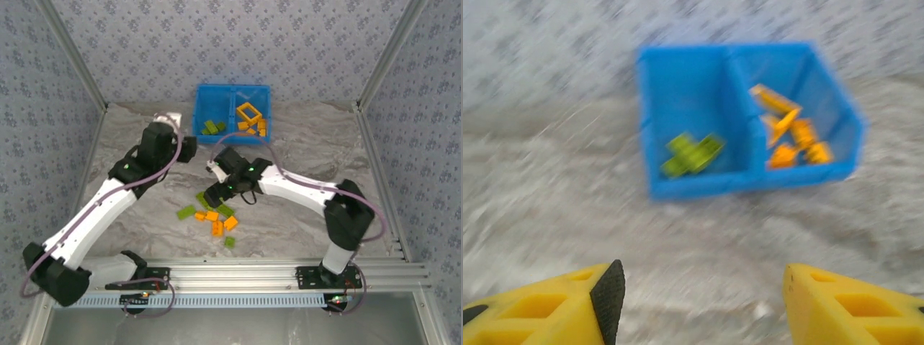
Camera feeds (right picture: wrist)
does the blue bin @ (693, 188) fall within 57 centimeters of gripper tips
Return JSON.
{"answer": true}
